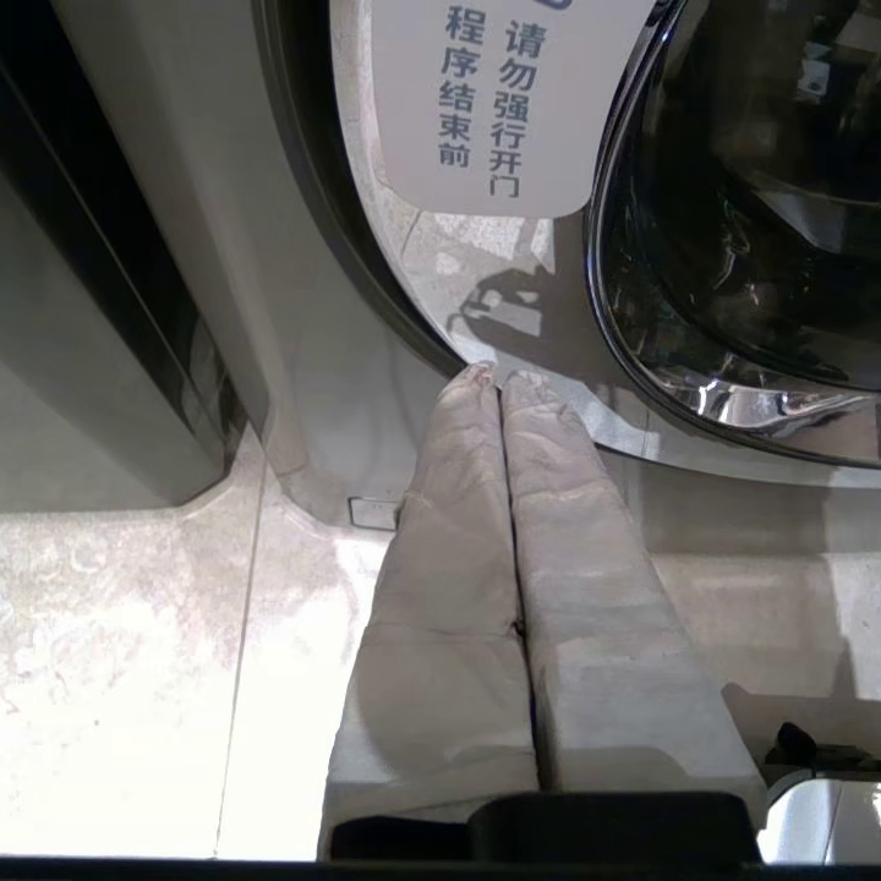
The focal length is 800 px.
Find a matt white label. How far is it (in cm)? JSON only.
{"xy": [486, 109], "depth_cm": 17.4}
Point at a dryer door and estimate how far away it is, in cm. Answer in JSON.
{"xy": [866, 244], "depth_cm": 25.1}
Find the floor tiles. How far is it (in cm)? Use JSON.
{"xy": [9, 660], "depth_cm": 67.3}
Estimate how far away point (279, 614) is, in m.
0.705
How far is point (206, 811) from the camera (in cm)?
65.3
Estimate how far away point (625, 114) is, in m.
0.171
